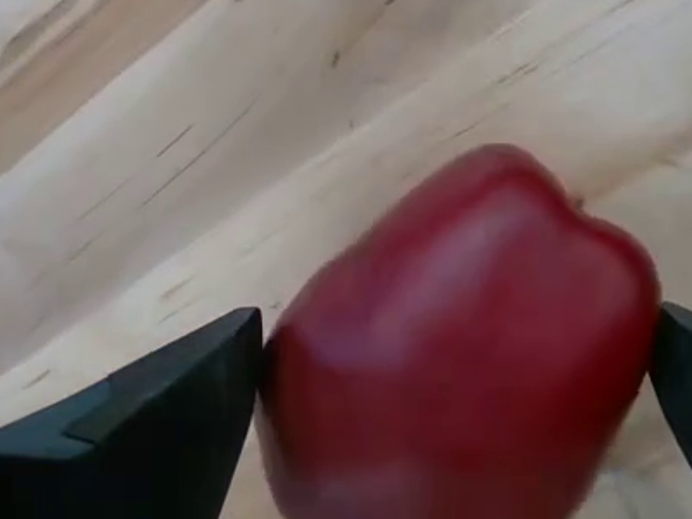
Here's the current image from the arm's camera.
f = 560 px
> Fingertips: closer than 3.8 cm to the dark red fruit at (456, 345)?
Yep.
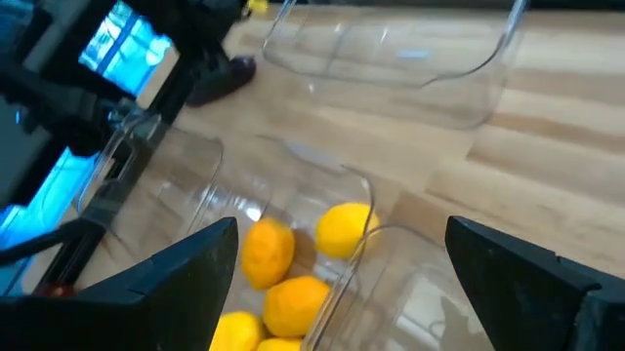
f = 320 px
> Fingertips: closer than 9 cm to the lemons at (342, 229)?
Nope.
